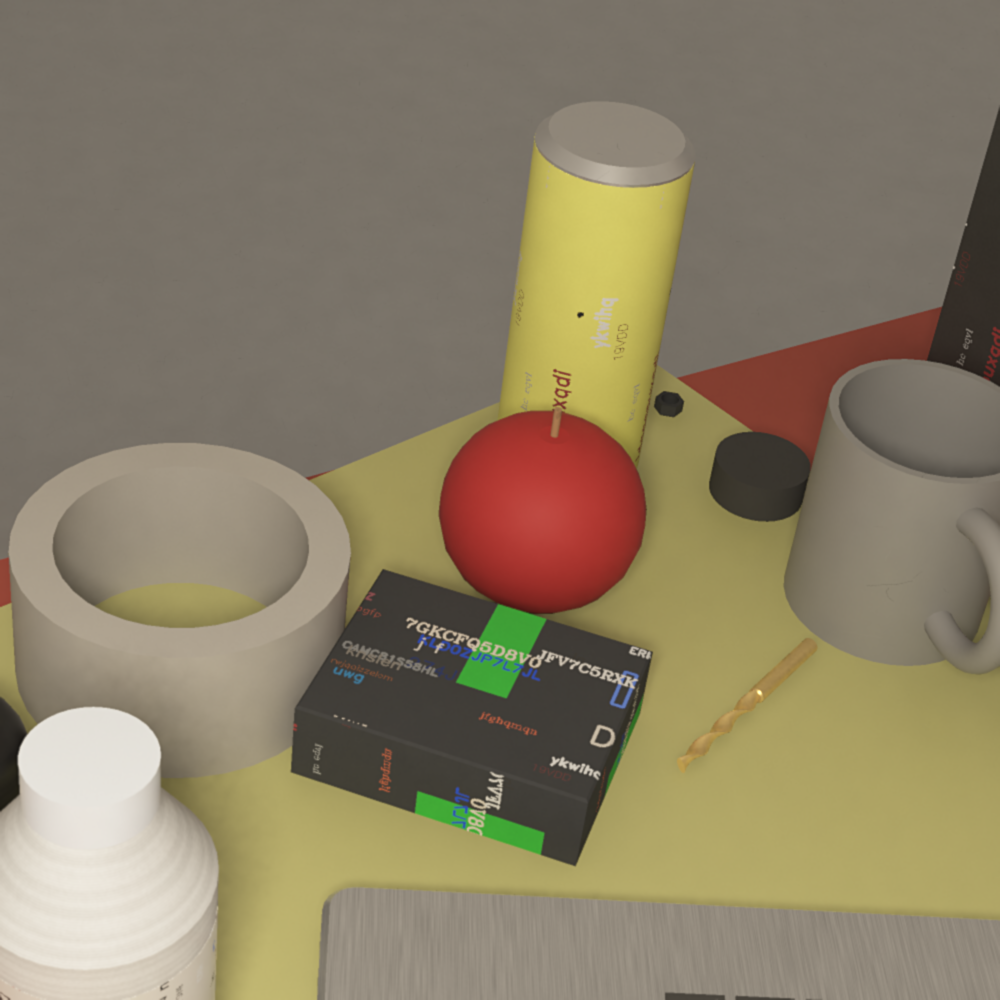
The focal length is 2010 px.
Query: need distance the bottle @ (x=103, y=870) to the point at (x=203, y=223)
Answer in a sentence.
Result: The estimated distance from the point at (x=203, y=223) to the bottle @ (x=103, y=870) is 216cm.
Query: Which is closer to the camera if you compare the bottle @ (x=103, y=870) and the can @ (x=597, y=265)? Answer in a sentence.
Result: The bottle @ (x=103, y=870) and the can @ (x=597, y=265) differ in depth, and the closer of them is the bottle.
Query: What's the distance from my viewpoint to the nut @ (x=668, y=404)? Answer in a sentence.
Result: By my estimate, the nut @ (x=668, y=404) is 76cm from the camera.
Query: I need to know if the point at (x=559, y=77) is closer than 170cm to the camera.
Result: nope
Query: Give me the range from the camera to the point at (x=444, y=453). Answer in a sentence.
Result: The camera sees the point at (x=444, y=453) at a depth of 73cm.
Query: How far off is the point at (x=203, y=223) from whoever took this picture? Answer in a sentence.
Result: From the lens, the point at (x=203, y=223) is about 253cm away.
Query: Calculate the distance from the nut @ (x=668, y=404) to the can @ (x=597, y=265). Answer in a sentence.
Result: The vector from the nut @ (x=668, y=404) to the can @ (x=597, y=265) has a length of 12cm.
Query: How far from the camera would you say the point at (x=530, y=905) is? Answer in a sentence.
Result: In camera coordinates, the point at (x=530, y=905) has a depth of 55cm.
